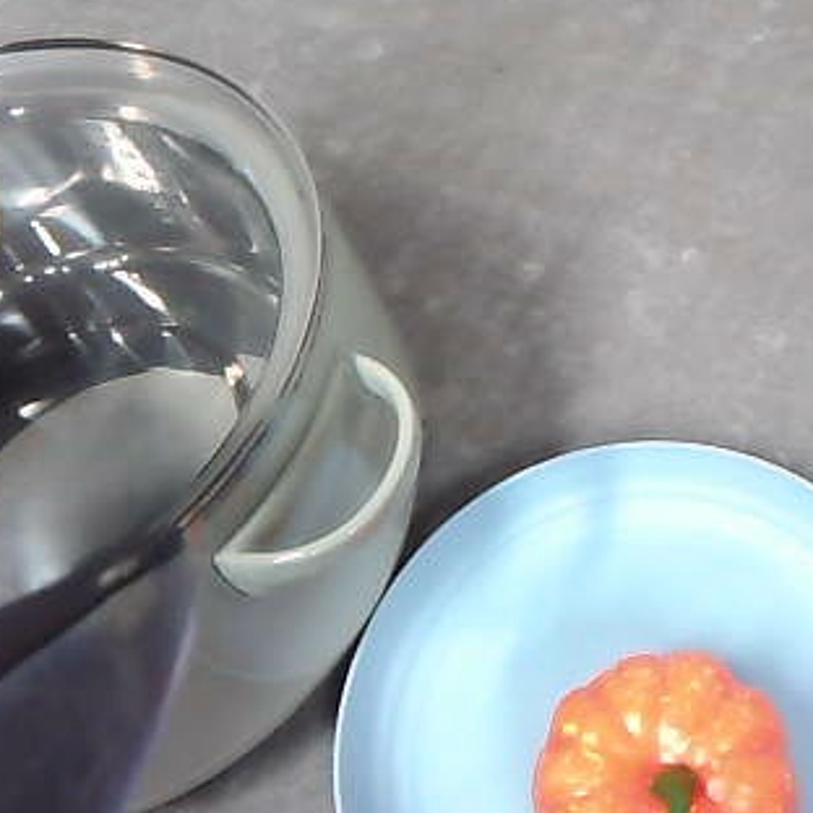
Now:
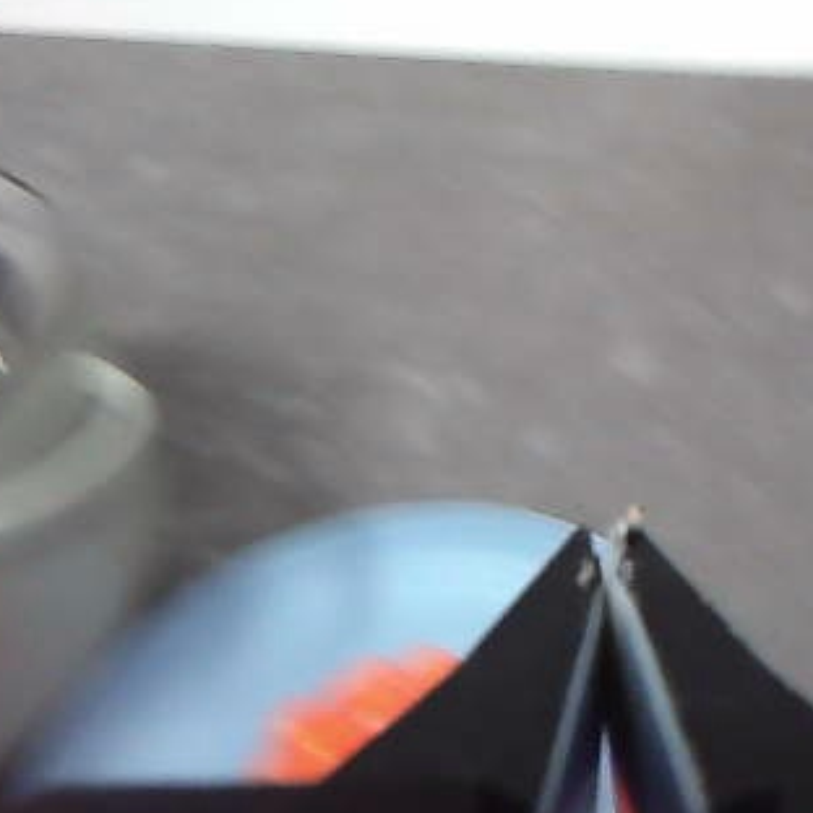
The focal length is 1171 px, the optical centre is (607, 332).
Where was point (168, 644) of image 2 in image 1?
[432, 563]
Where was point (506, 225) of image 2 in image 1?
[729, 32]
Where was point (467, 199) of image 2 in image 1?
out of view
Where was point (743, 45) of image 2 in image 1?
out of view
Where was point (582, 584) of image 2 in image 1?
on the gripper
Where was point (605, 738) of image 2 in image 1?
on the gripper
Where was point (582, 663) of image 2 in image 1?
on the gripper
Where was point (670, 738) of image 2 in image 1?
on the gripper
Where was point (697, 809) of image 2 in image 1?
on the gripper
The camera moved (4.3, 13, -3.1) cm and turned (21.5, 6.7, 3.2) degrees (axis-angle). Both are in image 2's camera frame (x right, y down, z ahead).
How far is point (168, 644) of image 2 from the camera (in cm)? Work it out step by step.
Same point in image 1: (432, 563)
Lens distortion: small
Without the rotation = (432, 563) rotated by (-21.5, -6.7, -3.2) degrees = (274, 1114)
Parallax in y = 1114 - 644 = 470 px
Pixels from centre = 1114 - 332 = 782 px
Depth = (focal length * move down - pixels from centre * move ahead) / parallax = (1171 * 13 - 782 * (-3.1)) / 470 = (15223 - (-2424.2)) / 470 = 17647.2 / 470 = 37.5 cm
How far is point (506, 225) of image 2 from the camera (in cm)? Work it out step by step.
Same point in image 1: (729, 32)
Lens distortion: small
Without the rotation = (729, 32) rotated by (-21.5, -6.7, -3.2) degrees = (585, 477)
Parallax in y = 477 - 225 = 252 px
Pixels from centre = 477 - 332 = 145 px
Depth = (focal length * move down - pixels from centre * move ahead) / parallax = (1171 * 13 - 145 * (-3.1)) / 252 = (15223 - (-449.5)) / 252 = 15672.5 / 252 = 62.2 cm
